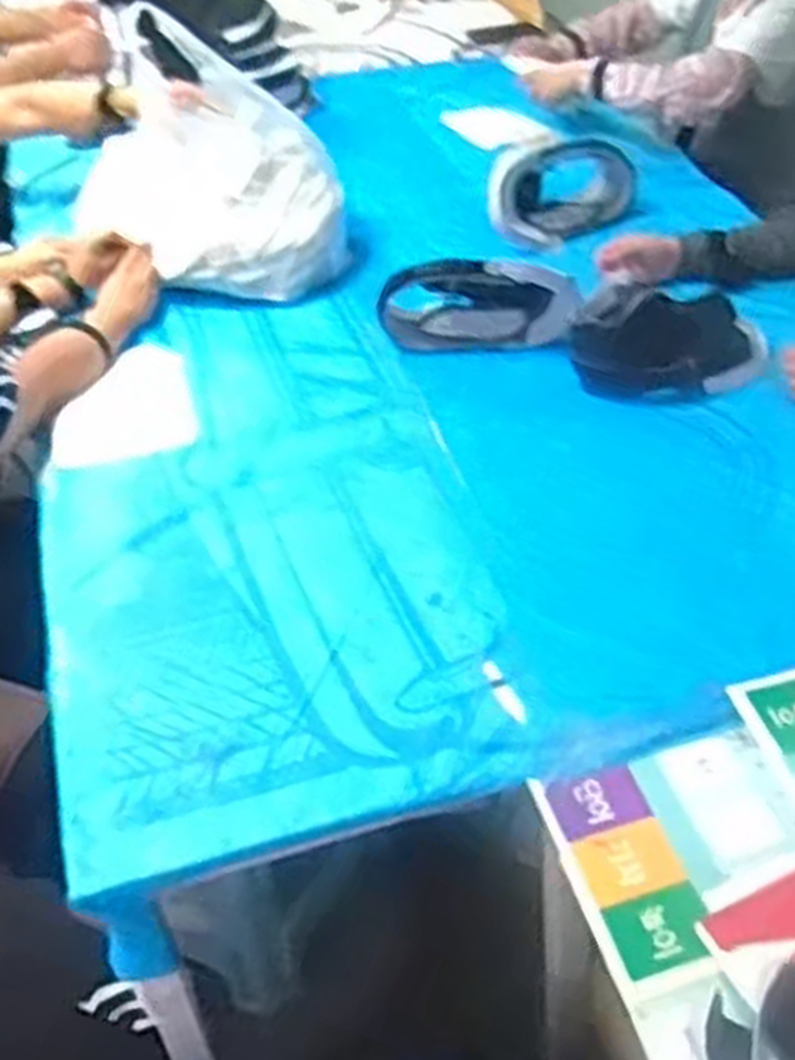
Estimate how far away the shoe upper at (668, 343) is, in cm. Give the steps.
Edges: (568, 335), (768, 353)
True size ≈ 27.8 cm
Size in the image = sqrt((768 - 568)^2 + (353 - 335)^2) = 201 px
Focal length ≈ 1170 px
Depth = focal length * true size / size in the image = 1170 * 27.8 / 201 = 161.8 cm
